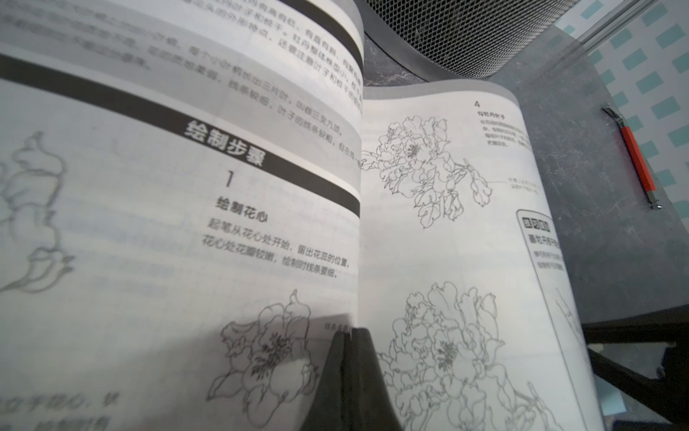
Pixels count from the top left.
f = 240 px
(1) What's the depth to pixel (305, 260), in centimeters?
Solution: 9.3 cm
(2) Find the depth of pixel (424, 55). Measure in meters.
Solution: 0.203 m
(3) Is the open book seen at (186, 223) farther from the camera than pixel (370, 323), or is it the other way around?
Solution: pixel (370, 323)
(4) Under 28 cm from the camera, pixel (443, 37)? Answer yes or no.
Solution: yes
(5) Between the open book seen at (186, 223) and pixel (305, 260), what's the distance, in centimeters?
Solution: 4.1 cm
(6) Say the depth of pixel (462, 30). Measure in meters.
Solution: 0.185 m
